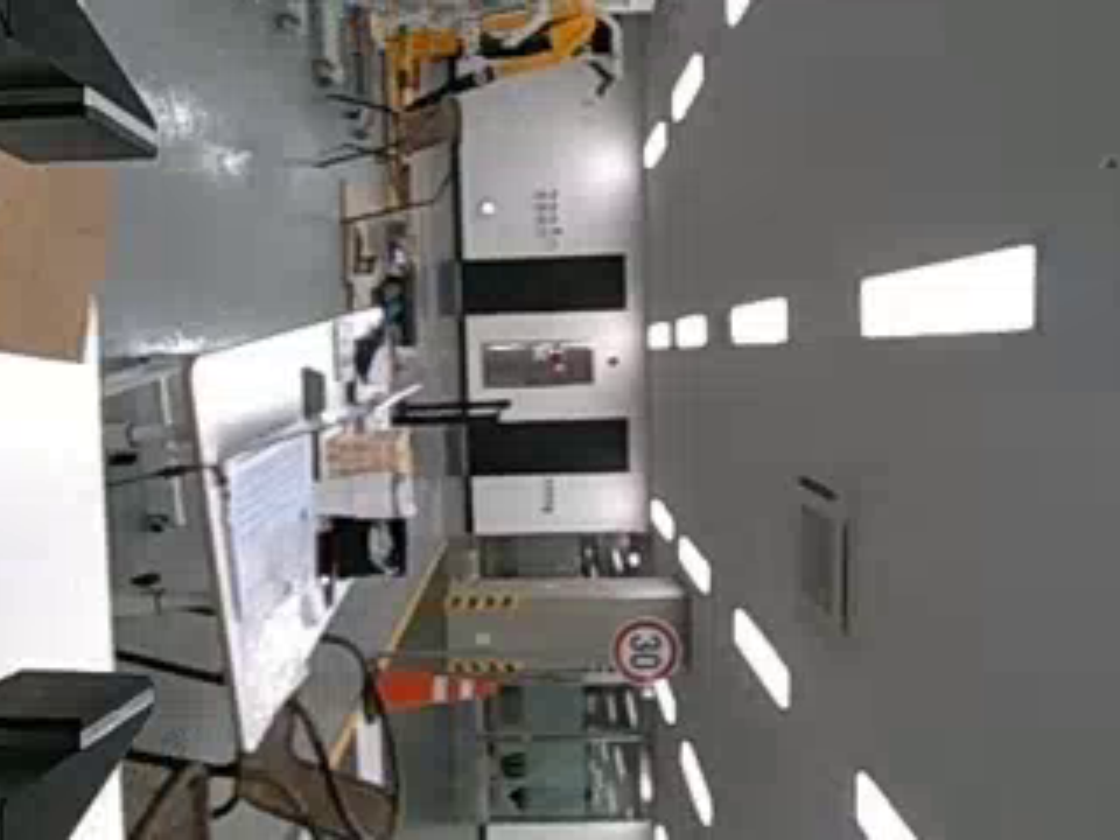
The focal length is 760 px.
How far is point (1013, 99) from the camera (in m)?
2.45
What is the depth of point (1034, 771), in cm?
243.4
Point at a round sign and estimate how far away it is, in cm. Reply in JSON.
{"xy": [649, 642], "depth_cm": 485.2}
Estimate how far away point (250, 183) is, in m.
3.16
